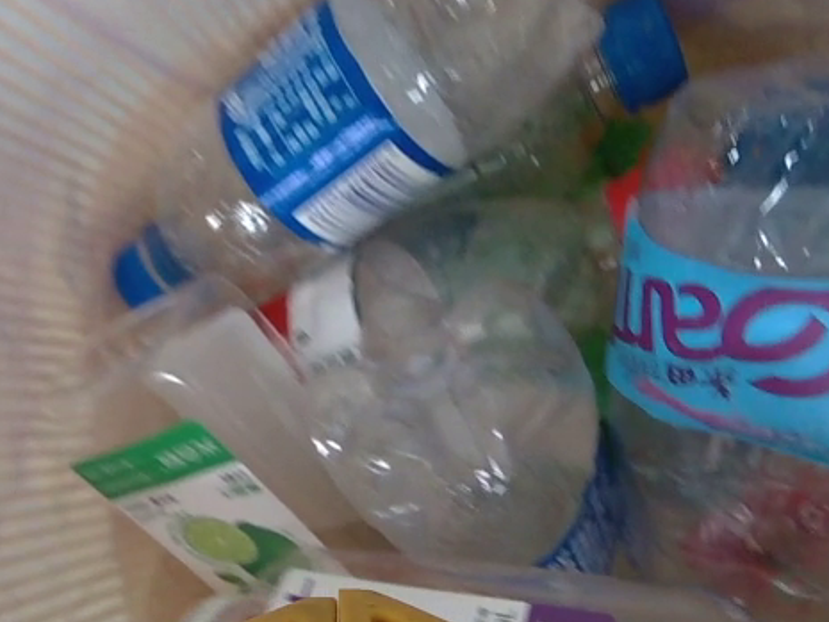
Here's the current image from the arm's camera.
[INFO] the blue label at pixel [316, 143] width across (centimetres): 4
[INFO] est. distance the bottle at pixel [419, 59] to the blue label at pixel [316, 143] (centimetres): 3
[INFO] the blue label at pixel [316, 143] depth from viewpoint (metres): 0.17
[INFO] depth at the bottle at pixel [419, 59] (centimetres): 17
